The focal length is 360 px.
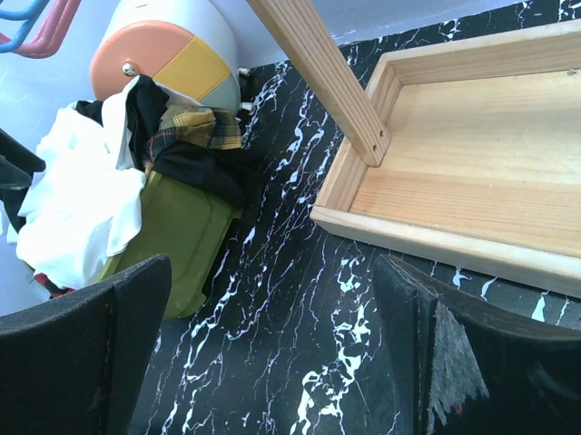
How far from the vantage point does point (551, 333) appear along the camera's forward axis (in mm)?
62

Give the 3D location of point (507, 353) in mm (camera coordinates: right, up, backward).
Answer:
(39, -24, -63)

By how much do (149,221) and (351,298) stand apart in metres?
0.261

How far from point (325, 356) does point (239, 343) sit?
13.3 centimetres

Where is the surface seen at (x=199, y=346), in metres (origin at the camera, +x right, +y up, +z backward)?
(-0.131, -0.180, -0.508)

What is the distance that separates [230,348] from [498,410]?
17.36 inches

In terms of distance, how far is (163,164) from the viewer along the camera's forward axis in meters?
0.438

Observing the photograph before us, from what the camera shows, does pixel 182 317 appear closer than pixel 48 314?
No

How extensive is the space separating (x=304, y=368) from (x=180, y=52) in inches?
19.35

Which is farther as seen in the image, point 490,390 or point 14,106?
point 14,106

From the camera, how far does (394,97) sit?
0.463m

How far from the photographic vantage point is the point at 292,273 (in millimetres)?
461

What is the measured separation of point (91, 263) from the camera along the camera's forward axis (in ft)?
1.306

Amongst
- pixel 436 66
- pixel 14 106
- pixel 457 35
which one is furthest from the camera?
pixel 14 106

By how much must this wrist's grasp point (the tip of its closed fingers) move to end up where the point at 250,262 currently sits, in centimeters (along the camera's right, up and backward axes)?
(-5.1, -4.4, -36.9)

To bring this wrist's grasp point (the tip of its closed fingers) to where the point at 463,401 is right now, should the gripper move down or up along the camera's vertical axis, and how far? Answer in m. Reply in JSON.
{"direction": "down", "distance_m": 0.024}

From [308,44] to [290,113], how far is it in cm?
29.2

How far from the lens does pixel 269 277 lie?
1.581 ft

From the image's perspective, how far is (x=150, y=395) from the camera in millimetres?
529

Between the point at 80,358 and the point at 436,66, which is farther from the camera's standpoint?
the point at 436,66

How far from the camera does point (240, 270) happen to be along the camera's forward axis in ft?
1.716

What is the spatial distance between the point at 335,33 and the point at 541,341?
0.655m

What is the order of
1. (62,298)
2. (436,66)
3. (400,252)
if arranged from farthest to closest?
(436,66)
(400,252)
(62,298)

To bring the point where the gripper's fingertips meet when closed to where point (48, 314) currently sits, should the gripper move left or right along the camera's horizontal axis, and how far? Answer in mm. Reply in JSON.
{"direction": "left", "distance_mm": 49}

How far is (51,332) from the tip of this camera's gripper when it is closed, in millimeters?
88

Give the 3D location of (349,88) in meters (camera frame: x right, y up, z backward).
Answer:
(0.060, 0.139, -0.372)

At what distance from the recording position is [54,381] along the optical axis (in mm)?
72
